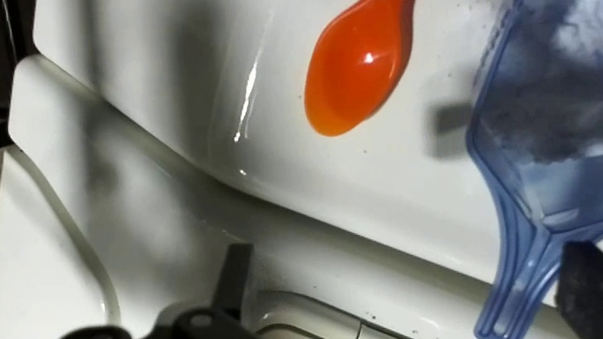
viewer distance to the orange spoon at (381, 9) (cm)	21.2
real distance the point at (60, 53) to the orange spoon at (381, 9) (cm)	20.1
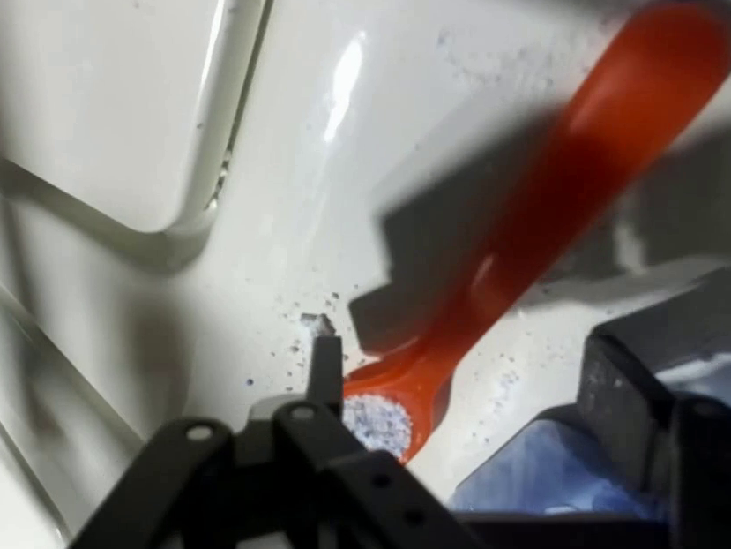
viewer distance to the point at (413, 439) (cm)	19.0
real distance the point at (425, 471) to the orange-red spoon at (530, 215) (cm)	10.4
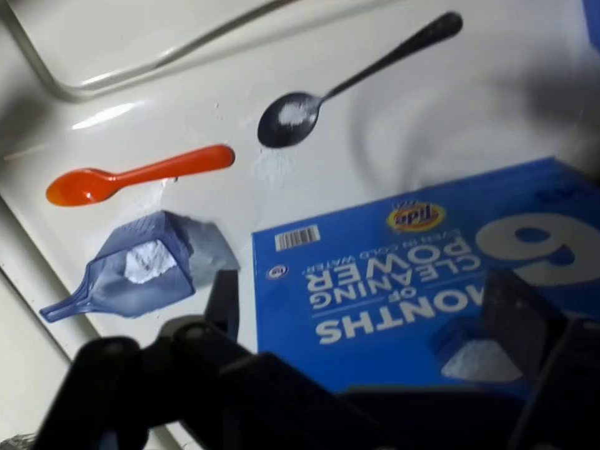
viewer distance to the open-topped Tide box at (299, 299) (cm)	34.0
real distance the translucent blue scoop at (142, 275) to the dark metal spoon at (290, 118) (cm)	18.0
